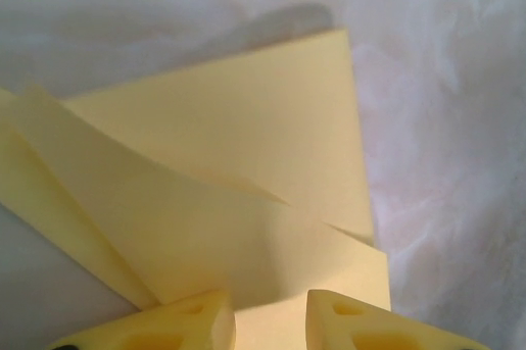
side offset from the jaws to the paper near (193, 220) = 1.5 centimetres left.
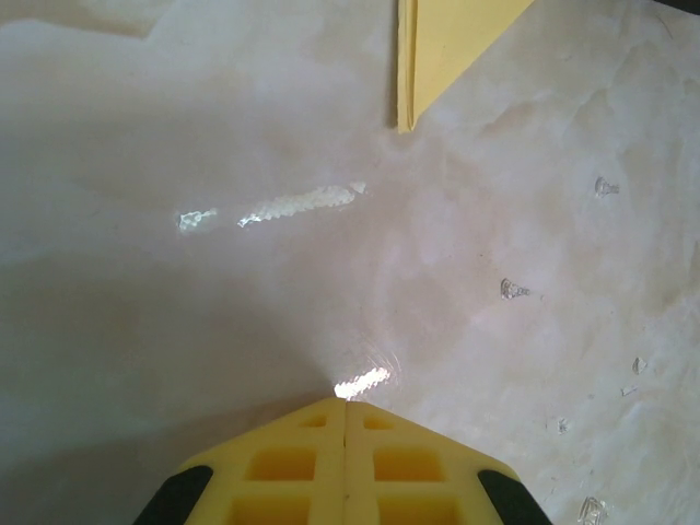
side offset from the jaws to the paper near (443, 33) = 2.2 centimetres right.
